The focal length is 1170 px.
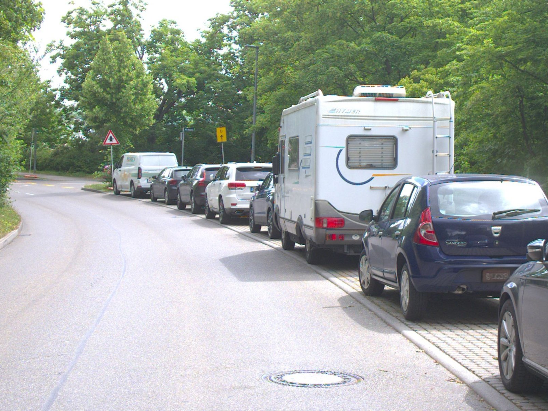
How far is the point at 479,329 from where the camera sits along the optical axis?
1171 centimetres

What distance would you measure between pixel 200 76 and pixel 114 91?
719 inches

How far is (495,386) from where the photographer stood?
27.7ft

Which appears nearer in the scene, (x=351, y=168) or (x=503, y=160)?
(x=351, y=168)

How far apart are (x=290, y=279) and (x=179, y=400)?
31.4 ft

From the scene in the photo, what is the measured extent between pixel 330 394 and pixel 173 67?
67.5 metres

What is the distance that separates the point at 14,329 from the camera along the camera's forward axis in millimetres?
12000

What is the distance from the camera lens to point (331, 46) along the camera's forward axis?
46.8 meters

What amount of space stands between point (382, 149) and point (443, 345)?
7.86 m

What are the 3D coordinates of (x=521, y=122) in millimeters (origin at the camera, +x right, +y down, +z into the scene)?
(5862, -1956, 27830)

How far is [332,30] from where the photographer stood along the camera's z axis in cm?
4399

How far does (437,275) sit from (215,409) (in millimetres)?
4496

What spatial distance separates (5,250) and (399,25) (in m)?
23.8

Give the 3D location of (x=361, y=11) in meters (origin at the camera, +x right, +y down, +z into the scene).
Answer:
(3.23, -7.09, 43.07)

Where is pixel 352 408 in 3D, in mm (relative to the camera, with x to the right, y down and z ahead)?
(532, 1365, 7957)

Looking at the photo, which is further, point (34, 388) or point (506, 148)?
point (506, 148)

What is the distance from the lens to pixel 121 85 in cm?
5741

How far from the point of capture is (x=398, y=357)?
33.5 ft

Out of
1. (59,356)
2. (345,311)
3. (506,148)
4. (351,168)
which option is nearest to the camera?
(59,356)

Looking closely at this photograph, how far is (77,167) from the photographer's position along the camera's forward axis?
7631 centimetres

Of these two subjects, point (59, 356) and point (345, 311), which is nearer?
point (59, 356)

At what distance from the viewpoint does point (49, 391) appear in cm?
847

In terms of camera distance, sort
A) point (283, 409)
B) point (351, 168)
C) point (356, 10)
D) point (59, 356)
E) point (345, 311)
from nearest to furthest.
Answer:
point (283, 409)
point (59, 356)
point (345, 311)
point (351, 168)
point (356, 10)
